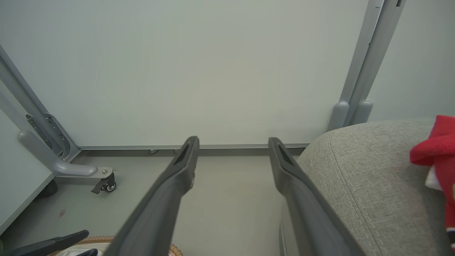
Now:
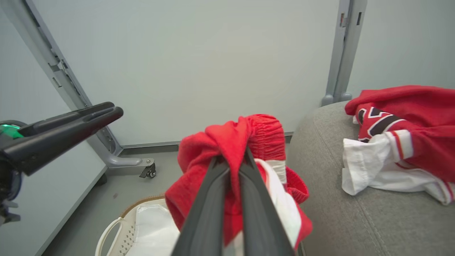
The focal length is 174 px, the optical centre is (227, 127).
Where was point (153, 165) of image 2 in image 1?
[110, 176]
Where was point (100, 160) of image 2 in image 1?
[44, 168]
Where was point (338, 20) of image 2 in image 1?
out of view
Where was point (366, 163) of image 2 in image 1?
out of view
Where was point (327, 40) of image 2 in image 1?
[351, 26]
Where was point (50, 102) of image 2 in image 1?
out of view
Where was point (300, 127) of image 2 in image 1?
[311, 161]
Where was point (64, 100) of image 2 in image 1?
out of view
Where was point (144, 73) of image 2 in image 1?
[96, 56]
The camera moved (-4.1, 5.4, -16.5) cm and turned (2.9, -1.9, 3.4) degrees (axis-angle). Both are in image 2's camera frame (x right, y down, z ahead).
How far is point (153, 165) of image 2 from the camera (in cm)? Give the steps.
In image 1: (110, 176)
Lens distortion: small
With the camera's turn undone = (110, 176) rotated by (-2.9, 1.9, -3.4) degrees = (120, 191)
Shift in x = 120 − 153 = -33 px
Pixels from centre = 120 − 227 = -107 px
Depth = (focal length × move right − pixels from centre × move ahead) / shift = (174 × (-4.1) − (-107) × (-16.5)) / (-33) = (-713.4 − 1765.5) / (-33) = -2478.9 / (-33) = 75.1 cm
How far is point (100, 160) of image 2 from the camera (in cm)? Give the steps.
In image 1: (44, 168)
Lens distortion: too large to triangulate
Estimated depth ≈ 70.7 cm
